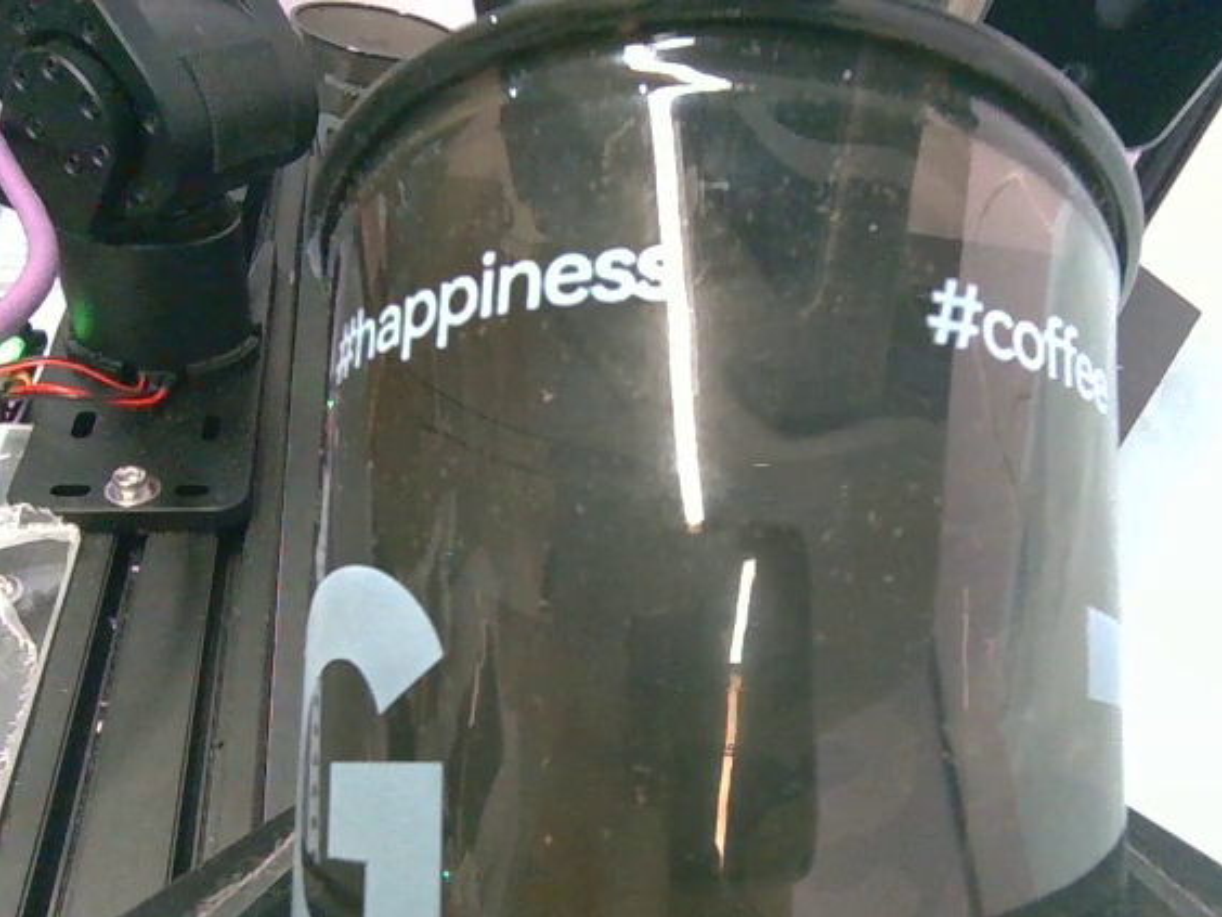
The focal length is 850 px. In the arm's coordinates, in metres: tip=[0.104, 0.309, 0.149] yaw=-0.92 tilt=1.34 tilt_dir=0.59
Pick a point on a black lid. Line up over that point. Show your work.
Black lid: at (1006, 70)
Going straight down, the gripper lands at: (707, 818)
Gap right in the picture ≈ 0.006 m
Gap up in the picture ≈ 0.027 m
Picture right, in the arm's axes = (cos(yaw), sin(yaw)) = (cos(-0.92), sin(-0.92)) = (0.606, -0.796)
Picture up, in the arm's axes = (-sin(yaw), cos(yaw)) = (0.796, 0.606)
Move = gap right × picture right + gap up × picture up = 0.006 × (0.606, -0.796) + 0.027 × (0.796, 0.606) = (0.025, 0.012) m
New position = tip + move = (0.104, 0.309) + (0.025, 0.012) = (0.129, 0.321) m
Length of the move = √(0.025² + 0.012²) = 0.028 m
Lined up before moving (within 0.02 m)? 0.028 ≥ 0.02, so no
